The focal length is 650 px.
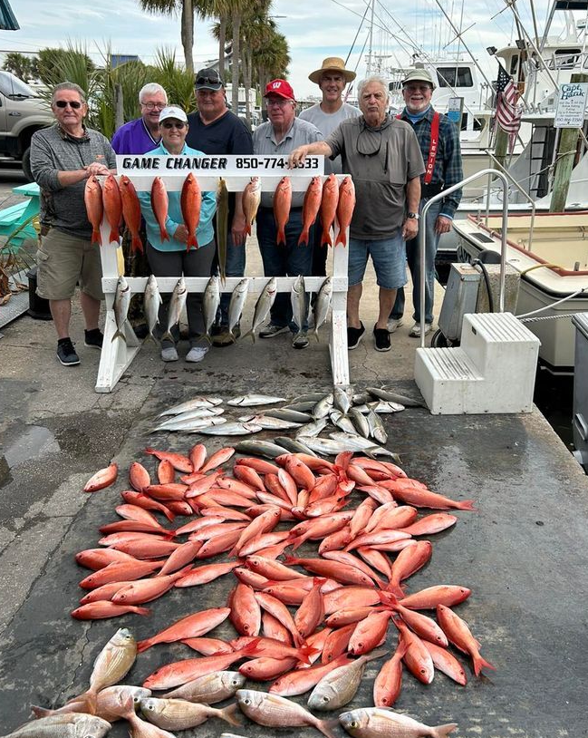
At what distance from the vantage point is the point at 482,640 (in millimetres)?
2600

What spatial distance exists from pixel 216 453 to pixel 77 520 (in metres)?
0.92

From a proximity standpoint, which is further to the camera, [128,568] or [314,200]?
[314,200]

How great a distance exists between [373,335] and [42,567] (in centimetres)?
383

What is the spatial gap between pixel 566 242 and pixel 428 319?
3.50 meters

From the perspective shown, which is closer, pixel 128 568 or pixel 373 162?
pixel 128 568

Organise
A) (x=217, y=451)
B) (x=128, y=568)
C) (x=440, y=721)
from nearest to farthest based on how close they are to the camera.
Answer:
(x=440, y=721)
(x=128, y=568)
(x=217, y=451)

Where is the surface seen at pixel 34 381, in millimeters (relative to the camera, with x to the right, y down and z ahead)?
(-2051, 97, 5201)

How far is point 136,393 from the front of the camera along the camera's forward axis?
5.01m

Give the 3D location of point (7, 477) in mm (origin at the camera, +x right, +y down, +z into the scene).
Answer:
(-1698, 642, 3892)

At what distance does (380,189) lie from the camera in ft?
17.2

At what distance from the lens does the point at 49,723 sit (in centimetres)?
217

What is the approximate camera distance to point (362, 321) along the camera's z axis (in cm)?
662

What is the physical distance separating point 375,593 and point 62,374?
3.51m

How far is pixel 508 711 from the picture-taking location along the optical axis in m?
2.28

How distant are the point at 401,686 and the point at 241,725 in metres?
0.60

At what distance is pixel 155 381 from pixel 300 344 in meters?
1.36

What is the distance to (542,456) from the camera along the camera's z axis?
157 inches

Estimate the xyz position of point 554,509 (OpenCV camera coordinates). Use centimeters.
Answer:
(139, 75, 345)

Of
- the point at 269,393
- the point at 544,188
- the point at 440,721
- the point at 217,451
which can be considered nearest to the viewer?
the point at 440,721

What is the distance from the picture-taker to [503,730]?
2.21 m

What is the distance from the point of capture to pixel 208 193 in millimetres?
5159

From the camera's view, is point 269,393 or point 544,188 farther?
point 544,188
